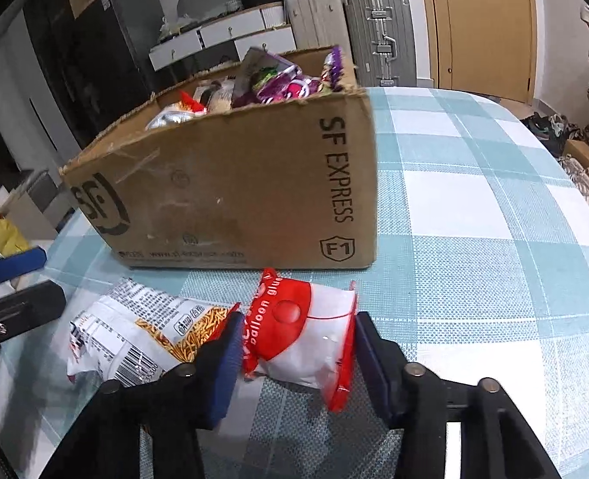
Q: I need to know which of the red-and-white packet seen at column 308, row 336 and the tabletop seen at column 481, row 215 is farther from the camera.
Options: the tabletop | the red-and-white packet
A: the tabletop
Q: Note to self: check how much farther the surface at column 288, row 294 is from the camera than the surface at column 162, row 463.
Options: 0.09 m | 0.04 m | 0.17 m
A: 0.09 m
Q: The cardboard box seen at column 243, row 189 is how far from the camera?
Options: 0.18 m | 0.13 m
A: 0.13 m
